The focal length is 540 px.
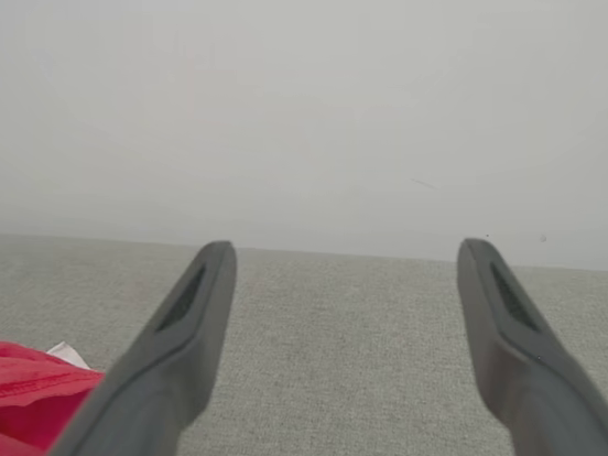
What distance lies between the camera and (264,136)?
63.6 cm

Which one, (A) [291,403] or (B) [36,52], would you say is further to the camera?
(B) [36,52]

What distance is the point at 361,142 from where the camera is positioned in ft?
2.050

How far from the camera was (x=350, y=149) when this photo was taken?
24.82 inches

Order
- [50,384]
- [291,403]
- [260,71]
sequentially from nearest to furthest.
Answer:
1. [50,384]
2. [291,403]
3. [260,71]

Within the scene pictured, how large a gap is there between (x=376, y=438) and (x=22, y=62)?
578 millimetres

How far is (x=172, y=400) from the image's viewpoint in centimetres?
8.4

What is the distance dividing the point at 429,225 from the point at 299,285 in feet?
0.847

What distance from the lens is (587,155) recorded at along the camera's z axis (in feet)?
1.960

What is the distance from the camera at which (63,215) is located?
0.720m

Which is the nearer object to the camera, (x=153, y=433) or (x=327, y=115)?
(x=153, y=433)

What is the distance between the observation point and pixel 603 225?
632mm

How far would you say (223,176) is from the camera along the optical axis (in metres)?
0.668

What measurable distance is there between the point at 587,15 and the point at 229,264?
1.866 ft

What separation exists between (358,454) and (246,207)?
0.417m

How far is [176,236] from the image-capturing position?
0.711 m

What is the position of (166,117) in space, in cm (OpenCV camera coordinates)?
(-16.1, -13.0, 64.2)

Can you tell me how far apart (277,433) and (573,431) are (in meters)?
0.268

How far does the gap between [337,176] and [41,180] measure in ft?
1.226

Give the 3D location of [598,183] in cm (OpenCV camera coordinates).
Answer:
(33.8, -5.0, 61.0)

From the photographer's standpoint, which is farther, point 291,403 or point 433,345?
point 433,345

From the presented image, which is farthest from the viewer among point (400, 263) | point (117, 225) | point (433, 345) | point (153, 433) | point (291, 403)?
point (117, 225)

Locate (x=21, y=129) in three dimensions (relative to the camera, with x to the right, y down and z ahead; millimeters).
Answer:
(-344, -121, 674)
